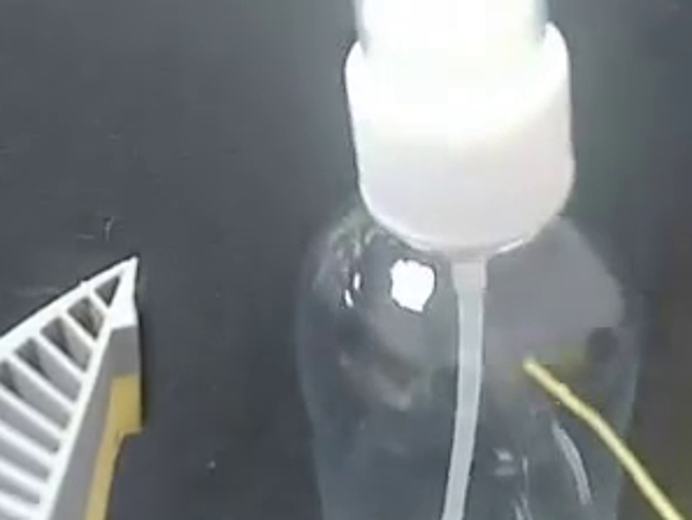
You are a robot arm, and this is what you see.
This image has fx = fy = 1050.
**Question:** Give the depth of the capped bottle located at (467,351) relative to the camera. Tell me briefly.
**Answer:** Roughly 11.3 cm from the viewpoint.

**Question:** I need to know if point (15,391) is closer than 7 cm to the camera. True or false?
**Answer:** false

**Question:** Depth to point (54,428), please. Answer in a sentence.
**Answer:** That's 10.3 cm.

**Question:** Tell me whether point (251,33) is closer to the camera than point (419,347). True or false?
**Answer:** false

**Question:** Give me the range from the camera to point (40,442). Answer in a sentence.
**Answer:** Point (40,442) sits about 10.0 cm away.

